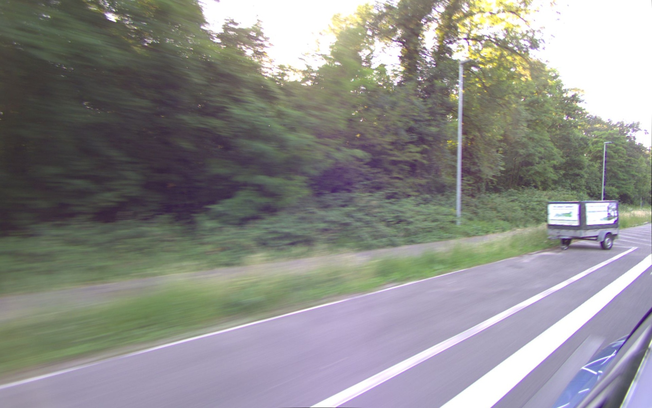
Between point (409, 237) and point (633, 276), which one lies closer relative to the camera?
point (633, 276)

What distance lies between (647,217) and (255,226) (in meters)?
34.6

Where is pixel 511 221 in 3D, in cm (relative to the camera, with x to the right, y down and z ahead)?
(1151, 125, 2039)

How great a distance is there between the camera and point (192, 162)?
15318 millimetres

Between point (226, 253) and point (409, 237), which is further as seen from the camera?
point (409, 237)

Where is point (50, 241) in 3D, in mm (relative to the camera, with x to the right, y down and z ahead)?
(-5796, 840, 7192)

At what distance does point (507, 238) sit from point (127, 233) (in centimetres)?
1137

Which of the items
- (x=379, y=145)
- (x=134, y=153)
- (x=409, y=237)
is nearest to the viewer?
(x=134, y=153)

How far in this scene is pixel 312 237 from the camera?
417 inches

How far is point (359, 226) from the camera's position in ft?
40.4

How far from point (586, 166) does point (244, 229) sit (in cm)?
4389

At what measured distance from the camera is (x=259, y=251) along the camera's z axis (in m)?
9.03

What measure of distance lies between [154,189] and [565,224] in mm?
14130

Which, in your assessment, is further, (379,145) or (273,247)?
(379,145)

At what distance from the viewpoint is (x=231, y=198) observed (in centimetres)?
1025

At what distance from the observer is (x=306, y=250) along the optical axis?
1003cm

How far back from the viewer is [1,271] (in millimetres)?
6381

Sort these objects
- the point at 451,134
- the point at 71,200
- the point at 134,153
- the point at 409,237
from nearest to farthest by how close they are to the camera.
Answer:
the point at 71,200 → the point at 134,153 → the point at 409,237 → the point at 451,134

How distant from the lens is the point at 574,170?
122 feet

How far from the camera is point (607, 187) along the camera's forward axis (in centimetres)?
4618

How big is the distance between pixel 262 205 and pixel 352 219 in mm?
3146

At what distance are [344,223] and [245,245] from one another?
3.90 m

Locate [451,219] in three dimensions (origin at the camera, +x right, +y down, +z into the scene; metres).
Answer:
(6.76, 0.96, 17.56)
